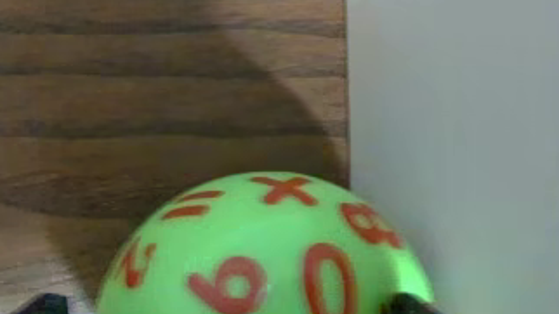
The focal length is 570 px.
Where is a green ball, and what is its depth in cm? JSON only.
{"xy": [256, 274], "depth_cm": 8.3}
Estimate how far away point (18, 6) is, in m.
0.131
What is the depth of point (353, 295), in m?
0.085
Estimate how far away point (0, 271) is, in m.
0.128
